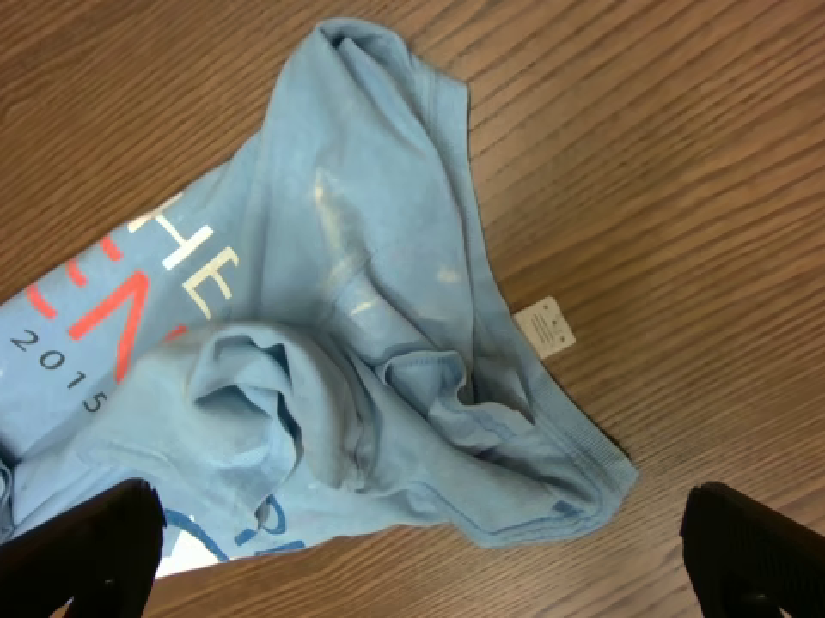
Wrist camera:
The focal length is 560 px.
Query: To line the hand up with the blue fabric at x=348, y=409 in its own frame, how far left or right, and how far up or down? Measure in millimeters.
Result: Left 32 millimeters / down 67 millimeters
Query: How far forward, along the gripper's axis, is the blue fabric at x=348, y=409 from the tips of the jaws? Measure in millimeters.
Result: About 126 millimeters
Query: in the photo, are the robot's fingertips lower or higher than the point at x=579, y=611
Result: Higher
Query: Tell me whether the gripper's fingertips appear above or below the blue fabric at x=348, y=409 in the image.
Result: Below
